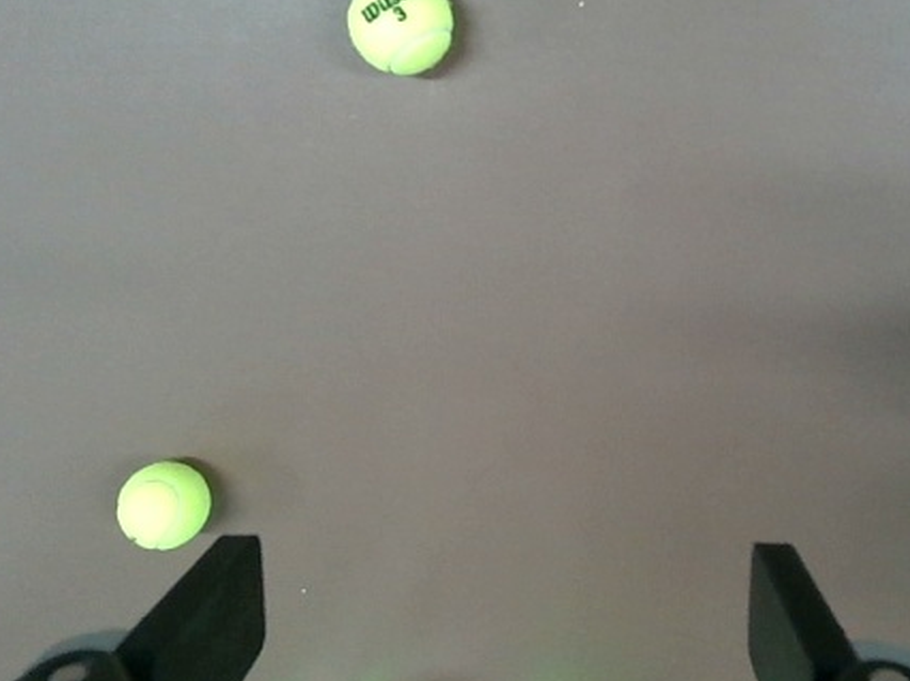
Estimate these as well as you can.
Question: Along the direction of approach, how far does the tennis ball seen at (x=398, y=9) lie ahead of the tips (centimeters)? Number only.
Answer: 38.1

Question: pointing at the tennis ball seen at (x=398, y=9): required horizontal and vertical move
Give it in centimeters.
Answer: left 9.3, up 20.0

